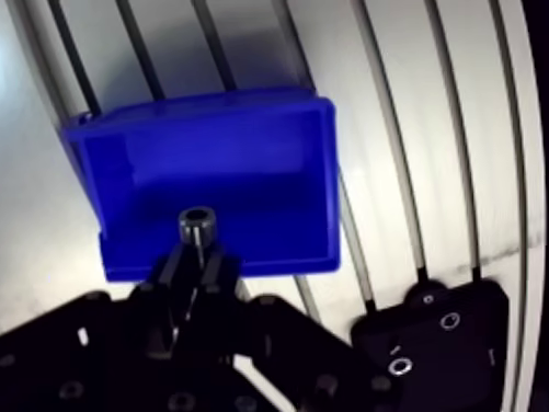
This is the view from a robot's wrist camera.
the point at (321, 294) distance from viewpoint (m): 0.347
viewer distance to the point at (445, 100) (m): 0.276
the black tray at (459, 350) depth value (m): 0.367
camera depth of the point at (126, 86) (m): 0.277
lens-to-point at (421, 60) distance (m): 0.266
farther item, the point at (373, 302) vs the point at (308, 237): point at (373, 302)
